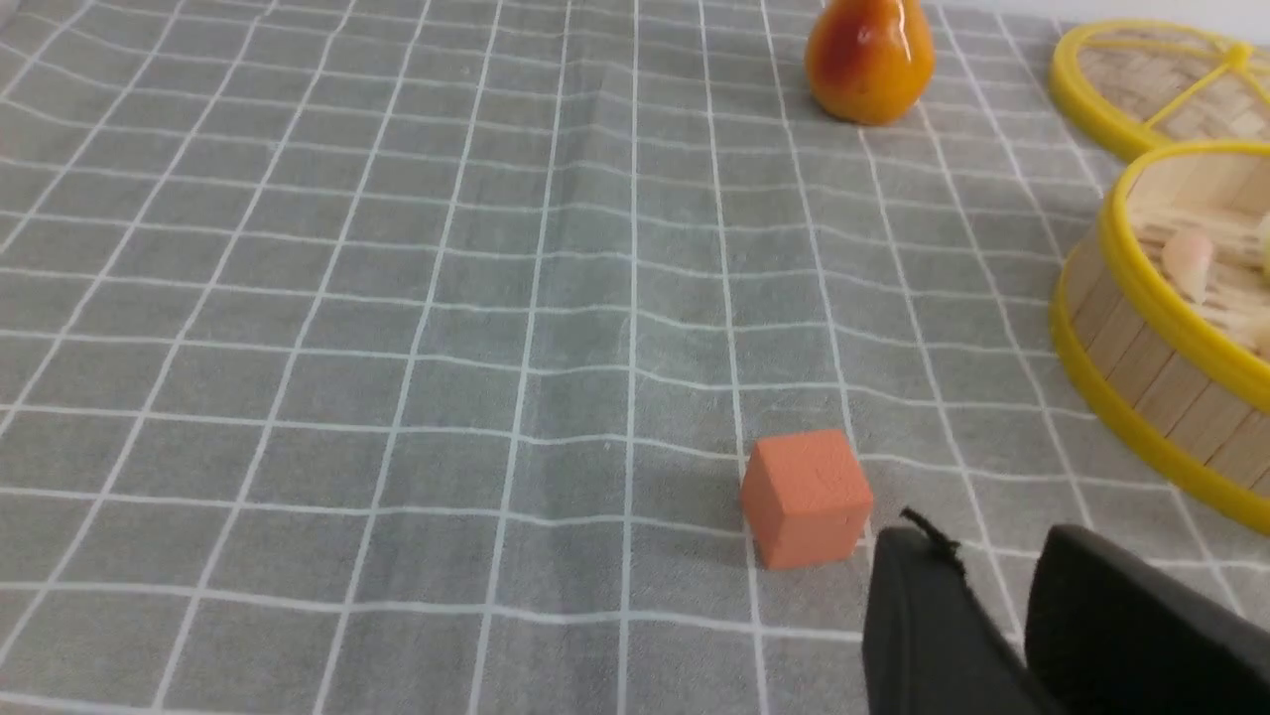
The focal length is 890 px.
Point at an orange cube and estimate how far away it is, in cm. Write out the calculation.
Position in the image: (807, 496)
Opposite edges: (796, 433), (816, 565)
Apparent size = √((816 - 796)² + (565 - 433)²) = 134 px
True size ≈ 5.0 cm
Depth = focal length · true size / apparent size = 890 · 5.0 / 134 = 33.2 cm
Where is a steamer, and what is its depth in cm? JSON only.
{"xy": [1162, 328], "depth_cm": 37.8}
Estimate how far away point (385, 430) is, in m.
0.36
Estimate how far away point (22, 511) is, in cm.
31.9
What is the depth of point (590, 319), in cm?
41.8
